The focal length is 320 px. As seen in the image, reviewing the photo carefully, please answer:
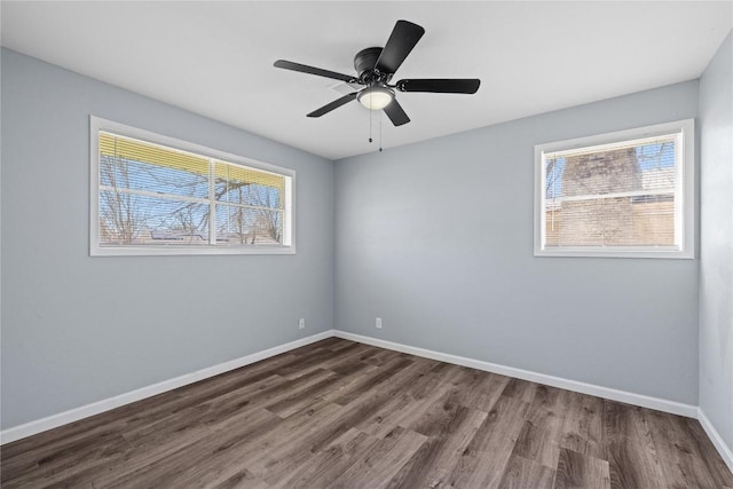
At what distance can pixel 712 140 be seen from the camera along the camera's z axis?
219cm

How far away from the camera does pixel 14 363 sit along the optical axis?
83.7 inches

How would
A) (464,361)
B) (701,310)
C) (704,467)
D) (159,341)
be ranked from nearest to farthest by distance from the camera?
(704,467) → (701,310) → (159,341) → (464,361)

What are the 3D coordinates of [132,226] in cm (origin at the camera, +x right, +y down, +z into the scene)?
(-200, -16, 274)

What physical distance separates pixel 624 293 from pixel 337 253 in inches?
130

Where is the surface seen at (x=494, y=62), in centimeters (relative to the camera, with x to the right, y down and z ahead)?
(90, -128, 225)

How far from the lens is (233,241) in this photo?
352 centimetres

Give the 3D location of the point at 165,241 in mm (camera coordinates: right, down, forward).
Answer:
(-1848, -32, 2951)

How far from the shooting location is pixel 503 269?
3324 mm

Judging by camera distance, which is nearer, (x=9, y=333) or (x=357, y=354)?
(x=9, y=333)

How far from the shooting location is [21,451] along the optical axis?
2021 mm

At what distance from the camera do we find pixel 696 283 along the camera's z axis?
96.6 inches

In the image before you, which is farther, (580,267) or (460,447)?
(580,267)

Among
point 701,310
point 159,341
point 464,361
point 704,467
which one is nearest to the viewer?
point 704,467

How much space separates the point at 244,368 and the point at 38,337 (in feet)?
5.62

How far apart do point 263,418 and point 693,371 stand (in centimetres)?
332

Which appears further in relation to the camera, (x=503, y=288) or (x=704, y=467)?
(x=503, y=288)

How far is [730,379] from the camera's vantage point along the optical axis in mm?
1940

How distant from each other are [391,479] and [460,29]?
8.71 feet

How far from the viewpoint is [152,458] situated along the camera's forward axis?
6.53 ft

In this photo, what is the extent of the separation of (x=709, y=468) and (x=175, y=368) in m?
3.95

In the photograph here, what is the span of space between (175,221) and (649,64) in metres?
4.02

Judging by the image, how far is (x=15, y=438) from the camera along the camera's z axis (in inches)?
83.4
